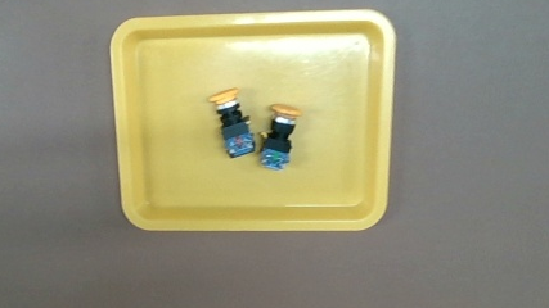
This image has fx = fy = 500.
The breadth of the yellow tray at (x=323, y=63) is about 0.33 metres.
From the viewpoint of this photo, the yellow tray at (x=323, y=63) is 0.60 metres away.
